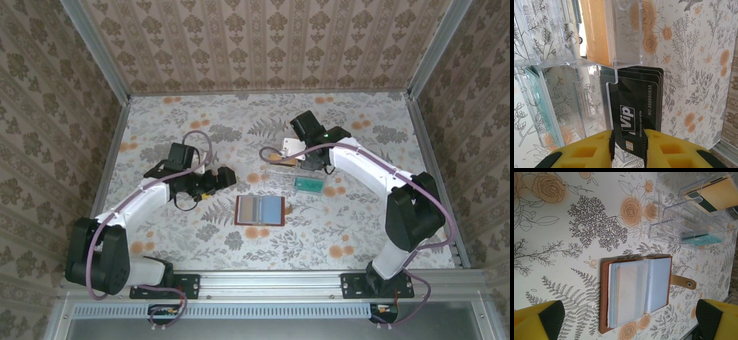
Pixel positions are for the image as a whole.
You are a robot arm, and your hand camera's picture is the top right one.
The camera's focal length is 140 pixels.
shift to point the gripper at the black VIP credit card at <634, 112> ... 0.6 centimeters to the right / 0.1 centimeters up
